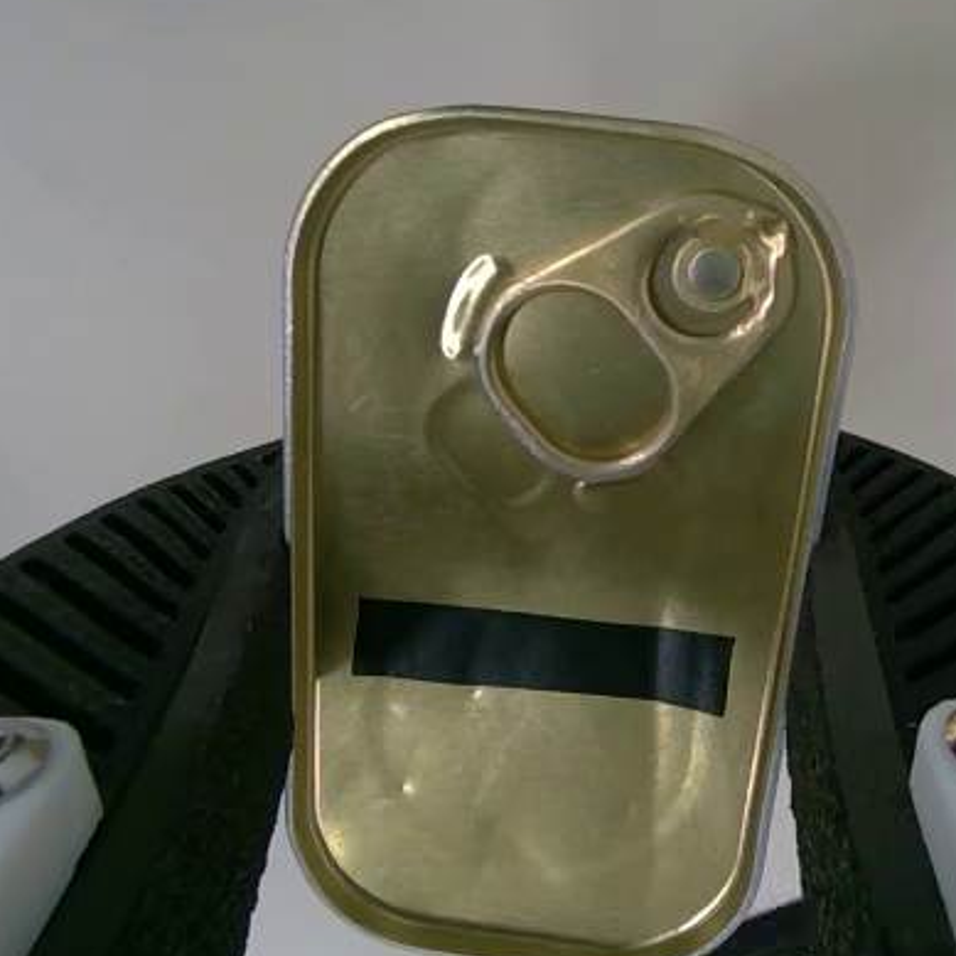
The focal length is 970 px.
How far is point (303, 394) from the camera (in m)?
0.10
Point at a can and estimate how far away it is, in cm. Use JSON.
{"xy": [566, 328], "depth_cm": 9.3}
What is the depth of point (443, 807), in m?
0.10
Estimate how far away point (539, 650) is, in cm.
9.9
